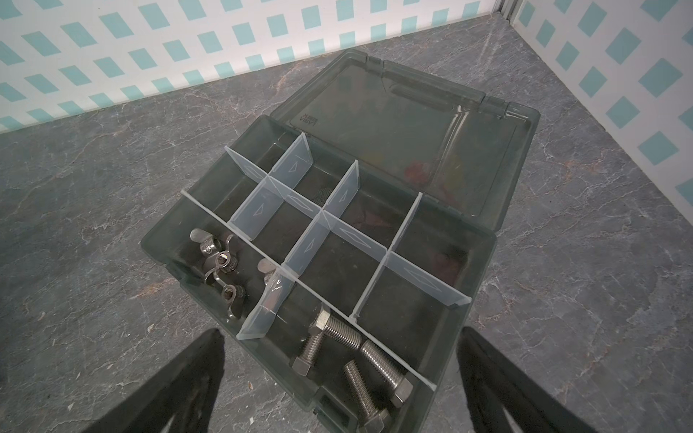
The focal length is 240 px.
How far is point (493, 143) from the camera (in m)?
0.312
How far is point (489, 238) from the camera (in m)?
0.219
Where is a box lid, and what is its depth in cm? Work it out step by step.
Location: (427, 128)
Edges: (321, 71), (519, 173)
Span in pixels = sqrt((519 - 321)^2 + (173 - 71)^2) = 223 px
Physical span ≈ 30.5 cm
Depth = focal length * physical span / span in pixels = 240 * 30.5 / 223 = 32.8 cm
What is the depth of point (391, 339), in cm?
23.0
